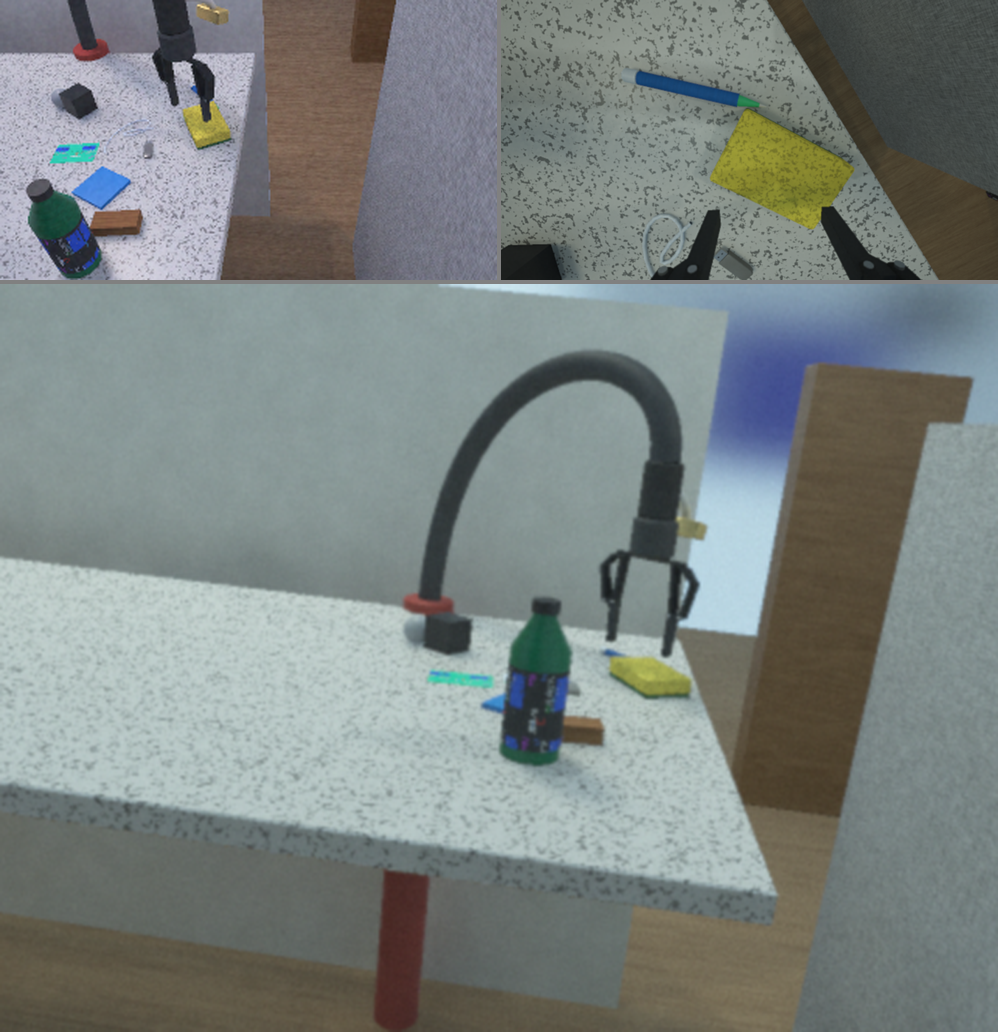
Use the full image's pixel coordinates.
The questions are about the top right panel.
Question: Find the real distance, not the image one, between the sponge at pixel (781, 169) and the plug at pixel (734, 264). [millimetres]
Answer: I'd say 127 millimetres.

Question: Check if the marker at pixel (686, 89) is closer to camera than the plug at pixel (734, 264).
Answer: Yes

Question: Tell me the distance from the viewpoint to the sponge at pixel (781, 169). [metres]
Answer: Its depth is about 0.185 metres.

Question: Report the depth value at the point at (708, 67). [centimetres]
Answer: Its depth is about 19.2 centimetres.

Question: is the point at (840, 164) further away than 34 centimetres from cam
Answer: No

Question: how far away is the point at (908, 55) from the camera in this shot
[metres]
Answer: 0.569 metres.

